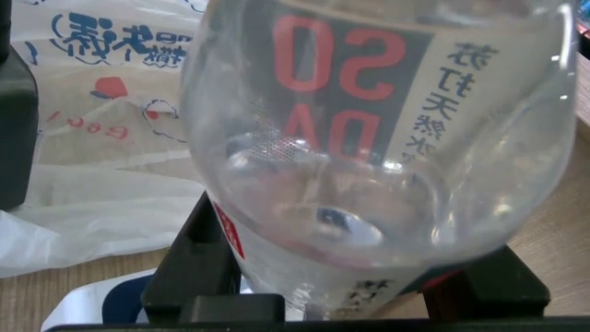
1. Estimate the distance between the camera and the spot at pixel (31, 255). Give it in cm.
It's about 14.8 centimetres away.
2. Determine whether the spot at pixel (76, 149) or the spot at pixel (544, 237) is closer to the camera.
It looks like the spot at pixel (76, 149) is nearer.
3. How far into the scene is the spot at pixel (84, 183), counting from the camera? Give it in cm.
Roughly 21.5 centimetres from the viewpoint.
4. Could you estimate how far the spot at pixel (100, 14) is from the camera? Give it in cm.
Approximately 21.4 centimetres.
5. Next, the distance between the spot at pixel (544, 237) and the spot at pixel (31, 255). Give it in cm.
Around 43.3 centimetres.
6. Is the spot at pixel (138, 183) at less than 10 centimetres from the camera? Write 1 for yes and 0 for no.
0
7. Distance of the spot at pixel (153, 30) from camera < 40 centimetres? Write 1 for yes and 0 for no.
1
